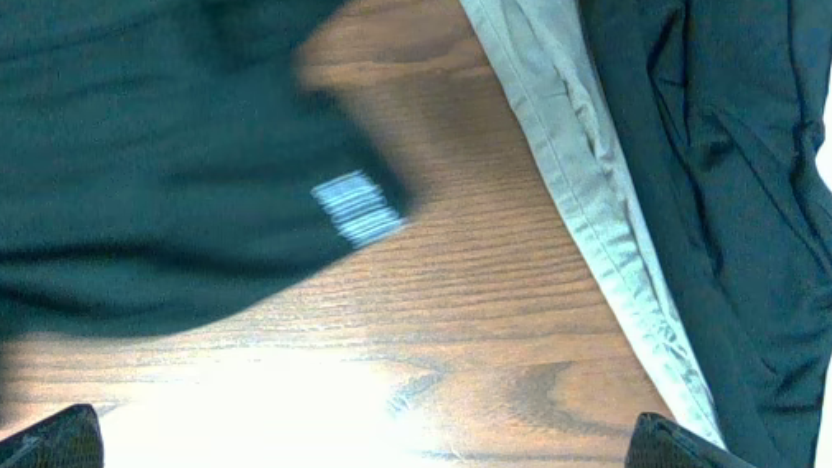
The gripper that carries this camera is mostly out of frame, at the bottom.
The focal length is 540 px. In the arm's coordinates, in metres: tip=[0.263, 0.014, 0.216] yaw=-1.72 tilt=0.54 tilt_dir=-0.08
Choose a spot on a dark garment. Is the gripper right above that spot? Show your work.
Dark garment: pixel (710, 46)
Going straight down, the gripper lands at: (380, 357)
Gap right in the image ~ 0.188 m
Gap up in the image ~ 0.179 m
Image right, in the arm's axes = (cos(yaw), sin(yaw)) = (cos(-1.72), sin(-1.72)) = (-0.149, -0.989)
Image up, in the arm's axes = (-sin(yaw), cos(yaw)) = (0.989, -0.149)
Move = gap right * image right + gap up * image up = 0.188 * (-0.149, -0.989) + 0.179 * (0.989, -0.149) = (0.149, -0.213) m
New position = tip + move = (0.263, 0.014) + (0.149, -0.213) = (0.412, -0.199) m
Distance to move = sqrt(0.149**2 + (-0.213)**2) = 0.260 m
Lined up (within 0.02 m)? 0.260 >= 0.02, so no
